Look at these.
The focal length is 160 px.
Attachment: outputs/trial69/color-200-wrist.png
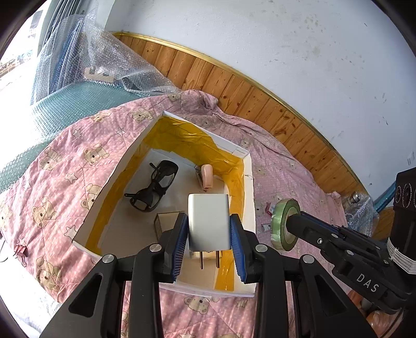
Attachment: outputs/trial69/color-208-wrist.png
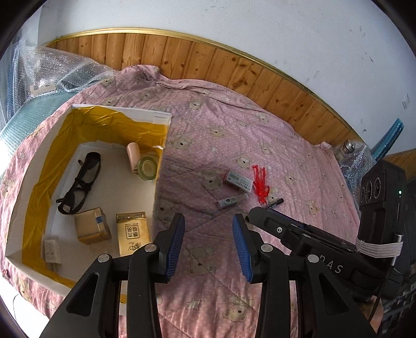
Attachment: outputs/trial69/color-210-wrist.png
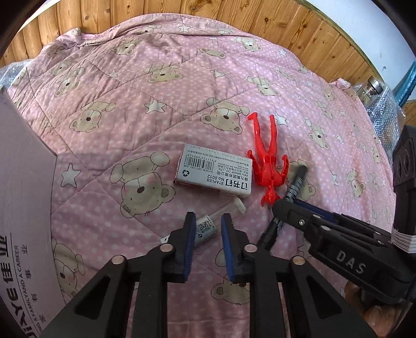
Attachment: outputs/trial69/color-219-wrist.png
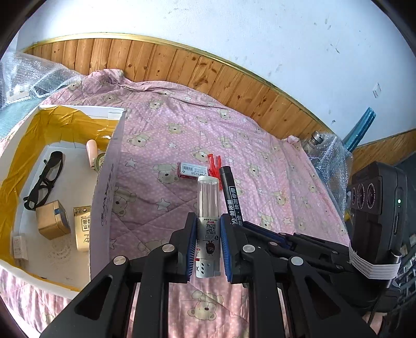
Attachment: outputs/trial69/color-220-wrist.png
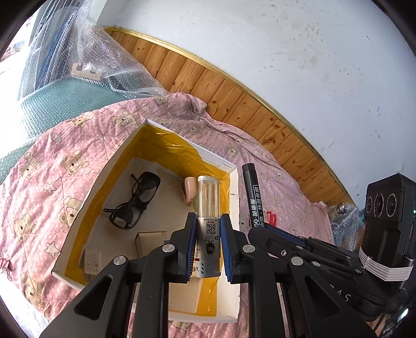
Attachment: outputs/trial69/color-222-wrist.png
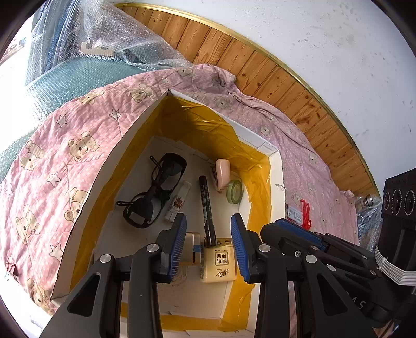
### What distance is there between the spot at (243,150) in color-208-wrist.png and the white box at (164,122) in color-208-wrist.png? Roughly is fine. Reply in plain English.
The white box at (164,122) in color-208-wrist.png lies at a distance from the spot at (243,150) in color-208-wrist.png of about 0.27 m.

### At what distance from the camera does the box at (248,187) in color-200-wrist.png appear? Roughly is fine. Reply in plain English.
The distance between the lens and the box at (248,187) in color-200-wrist.png is 0.30 m.

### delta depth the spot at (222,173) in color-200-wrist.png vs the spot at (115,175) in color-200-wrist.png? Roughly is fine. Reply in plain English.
Relative to the camera, the spot at (222,173) in color-200-wrist.png is deeper than the spot at (115,175) in color-200-wrist.png by 0.23 m.

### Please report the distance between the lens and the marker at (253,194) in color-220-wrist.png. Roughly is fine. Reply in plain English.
The depth of the marker at (253,194) in color-220-wrist.png is 0.15 m.

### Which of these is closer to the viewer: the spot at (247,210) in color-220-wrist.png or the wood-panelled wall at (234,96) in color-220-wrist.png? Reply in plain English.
Out of the spot at (247,210) in color-220-wrist.png and the wood-panelled wall at (234,96) in color-220-wrist.png, closest to the camera is the spot at (247,210) in color-220-wrist.png.

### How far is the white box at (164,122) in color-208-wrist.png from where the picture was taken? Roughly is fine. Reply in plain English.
Seen from the camera, the white box at (164,122) in color-208-wrist.png lies at a depth of 0.28 m.

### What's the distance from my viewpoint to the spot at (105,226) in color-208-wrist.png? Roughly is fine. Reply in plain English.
The estimated depth of the spot at (105,226) in color-208-wrist.png from the camera is 0.21 m.

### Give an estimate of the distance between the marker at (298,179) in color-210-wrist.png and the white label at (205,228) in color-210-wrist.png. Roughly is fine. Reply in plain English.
From the marker at (298,179) in color-210-wrist.png to the white label at (205,228) in color-210-wrist.png it is 0.12 m.

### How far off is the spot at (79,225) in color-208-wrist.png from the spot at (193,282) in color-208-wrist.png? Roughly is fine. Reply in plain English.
The 3D distance between the spot at (193,282) in color-208-wrist.png and the spot at (79,225) in color-208-wrist.png comes to 0.21 m.

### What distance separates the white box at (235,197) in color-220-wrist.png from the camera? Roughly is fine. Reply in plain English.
The distance from the camera to the white box at (235,197) in color-220-wrist.png is 0.29 m.

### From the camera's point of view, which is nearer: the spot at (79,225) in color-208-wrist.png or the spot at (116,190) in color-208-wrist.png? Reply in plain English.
Of the spot at (79,225) in color-208-wrist.png and the spot at (116,190) in color-208-wrist.png, the camera is closer to the spot at (79,225) in color-208-wrist.png.

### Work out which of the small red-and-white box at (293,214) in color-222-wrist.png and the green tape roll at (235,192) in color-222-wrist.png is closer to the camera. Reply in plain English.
Depth-wise, of the small red-and-white box at (293,214) in color-222-wrist.png and the green tape roll at (235,192) in color-222-wrist.png, the nearer is the green tape roll.

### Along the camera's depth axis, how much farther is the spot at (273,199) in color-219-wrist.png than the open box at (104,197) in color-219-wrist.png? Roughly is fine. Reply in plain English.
The depth offset of the spot at (273,199) in color-219-wrist.png relative to the open box at (104,197) in color-219-wrist.png is 0.27 m.

